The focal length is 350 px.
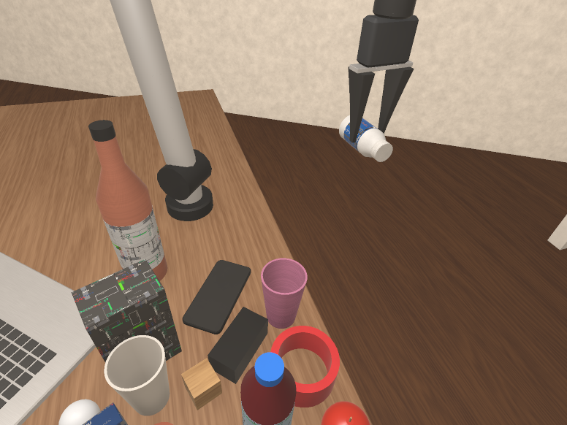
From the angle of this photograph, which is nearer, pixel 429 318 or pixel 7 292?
pixel 7 292

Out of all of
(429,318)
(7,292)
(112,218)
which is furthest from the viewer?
(429,318)

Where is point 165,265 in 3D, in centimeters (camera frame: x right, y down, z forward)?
(-22.0, 9.9, 64.8)

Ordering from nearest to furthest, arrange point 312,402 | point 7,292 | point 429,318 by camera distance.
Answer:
1. point 312,402
2. point 7,292
3. point 429,318

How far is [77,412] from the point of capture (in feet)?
1.400

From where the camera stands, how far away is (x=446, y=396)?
4.302ft

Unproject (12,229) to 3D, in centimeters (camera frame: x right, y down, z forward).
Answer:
(-56.8, 3.6, 72.4)

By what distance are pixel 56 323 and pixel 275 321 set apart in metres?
0.351

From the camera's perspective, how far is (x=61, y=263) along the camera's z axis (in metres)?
0.661

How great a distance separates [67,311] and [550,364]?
1.743m

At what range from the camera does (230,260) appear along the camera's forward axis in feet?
2.257

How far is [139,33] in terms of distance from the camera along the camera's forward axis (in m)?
0.554

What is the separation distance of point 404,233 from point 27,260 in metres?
1.778

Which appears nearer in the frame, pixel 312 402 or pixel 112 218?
pixel 312 402

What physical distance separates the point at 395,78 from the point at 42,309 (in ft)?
2.165

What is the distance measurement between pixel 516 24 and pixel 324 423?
2.723 m

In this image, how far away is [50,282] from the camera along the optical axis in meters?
0.613

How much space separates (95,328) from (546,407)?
160.4cm

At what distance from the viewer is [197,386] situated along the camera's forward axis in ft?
1.524

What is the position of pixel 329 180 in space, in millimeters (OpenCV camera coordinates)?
(311, -221, 2362)

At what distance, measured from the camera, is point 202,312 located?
586 millimetres

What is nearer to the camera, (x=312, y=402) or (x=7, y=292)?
(x=312, y=402)

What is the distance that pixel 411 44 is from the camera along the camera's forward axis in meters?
0.452
